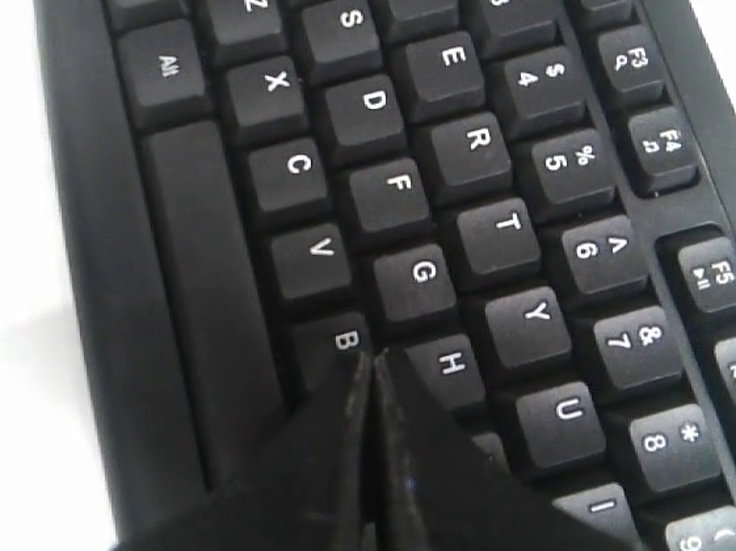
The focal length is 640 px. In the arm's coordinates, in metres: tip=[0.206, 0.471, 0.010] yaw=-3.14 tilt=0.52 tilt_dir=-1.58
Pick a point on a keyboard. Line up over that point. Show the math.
Keyboard: at (479, 169)
Going straight down, the gripper lands at: (372, 432)
Error right in the picture: about 0.021 m
Error up in the picture: about 0.052 m
Picture right, in the arm's axes = (cos(yaw), sin(yaw)) = (cos(-3.14), sin(-3.14)) = (-1.000, -0.002)
Picture up, in the arm's axes = (-sin(yaw), cos(yaw)) = (0.002, -1.000)
Move = error right * picture right + error up * picture up = 0.021 * (-1.000, -0.002) + 0.052 * (0.002, -1.000) = (-0.021, -0.052) m
Goal = tip + move = (0.206, 0.471) + (-0.021, -0.052) = (0.185, 0.419) m
Distance to move = sqrt((-0.021)^2 + (-0.052)^2) = 0.056 m
Lined up already (within 0.02 m)? 0.056 >= 0.02, so no
